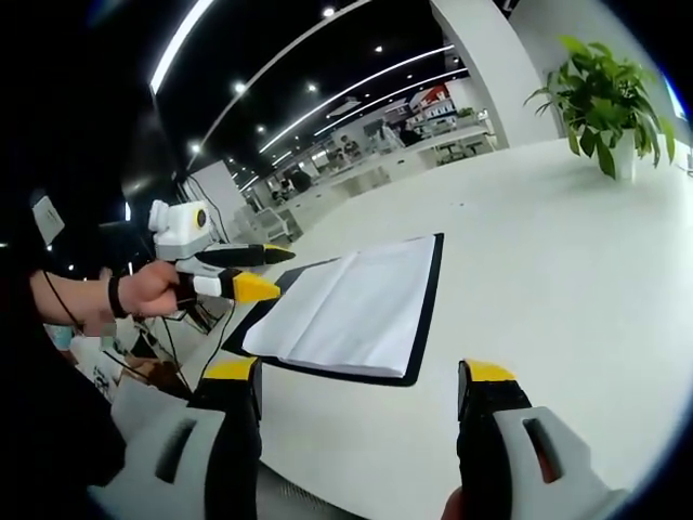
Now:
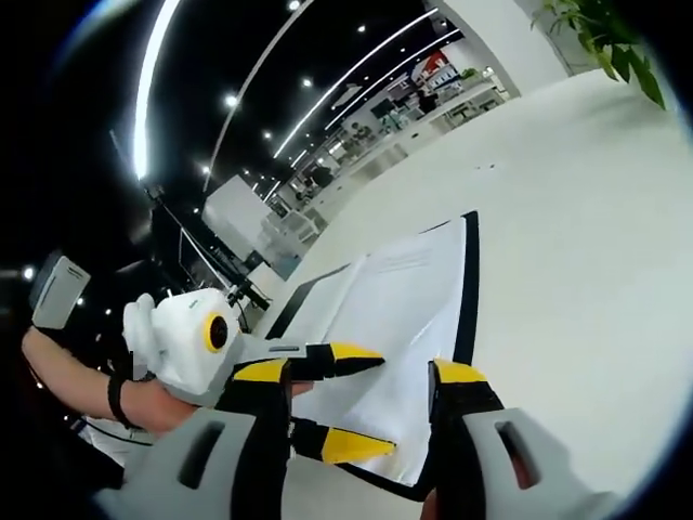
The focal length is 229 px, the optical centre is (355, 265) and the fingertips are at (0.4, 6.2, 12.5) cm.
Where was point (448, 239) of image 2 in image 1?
[421, 250]
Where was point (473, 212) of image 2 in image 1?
[441, 234]
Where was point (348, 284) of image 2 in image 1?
[340, 272]
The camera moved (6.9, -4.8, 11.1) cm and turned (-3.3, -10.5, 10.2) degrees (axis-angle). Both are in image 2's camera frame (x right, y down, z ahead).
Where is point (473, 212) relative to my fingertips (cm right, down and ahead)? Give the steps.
In image 1: (441, 234)
Lens distortion: too large to triangulate
Depth by eye ≈ 27.5 cm
Right of the camera ≈ 16.0 cm
Down from the camera ≈ -7.1 cm
Offset = (right, down, depth) - fingertips = (16.0, -7.1, 27.5) - (0.4, 6.2, 12.5) = (15.6, -13.3, 15.0) cm
If I closed now, would that point be between the fingertips? no
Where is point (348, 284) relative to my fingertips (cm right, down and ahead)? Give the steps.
In image 1: (340, 272)
Lens distortion: small
With the camera's turn undone = (340, 272) rotated by (3.3, 10.5, -10.2) degrees = (382, 258)
Parallax in x = 382 - 348 = 34 px
Pixels from centre = 382 - 355 = 27 px
Depth = (focal length * move right - pixels from centre * move ahead) / parallax = (229 * 6.9 - 27 * 11.1) / 34 = (1580.1 - 299.7) / 34 = 1280.4 / 34 = 37.7 cm
Right of the camera = (x - centre x) * depth / focal length = (348 - 355) * 37.7 / 229 = -1.2 cm
Down from the camera = (y - centre y) * depth / focal length = (284 - 265) * 37.7 / 229 = 3.1 cm
Offset = (right, down, depth) - fingertips = (-1.2, 3.1, 37.7) - (0.4, 6.2, 12.5) = (-1.6, -3.1, 25.2) cm
If I closed now, would that point be between the fingertips? no
